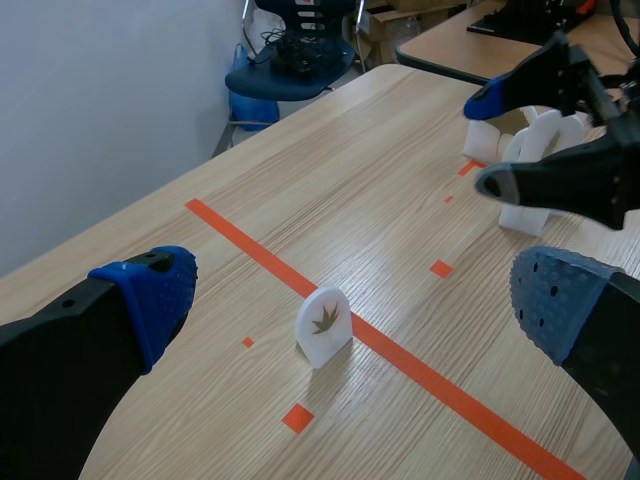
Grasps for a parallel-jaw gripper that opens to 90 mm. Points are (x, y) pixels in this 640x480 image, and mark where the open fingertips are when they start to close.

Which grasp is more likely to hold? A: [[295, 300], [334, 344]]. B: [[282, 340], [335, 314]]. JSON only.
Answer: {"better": "A", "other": "finger_hits_object"}

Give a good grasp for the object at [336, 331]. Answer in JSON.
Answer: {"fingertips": [[280, 316], [358, 322]]}

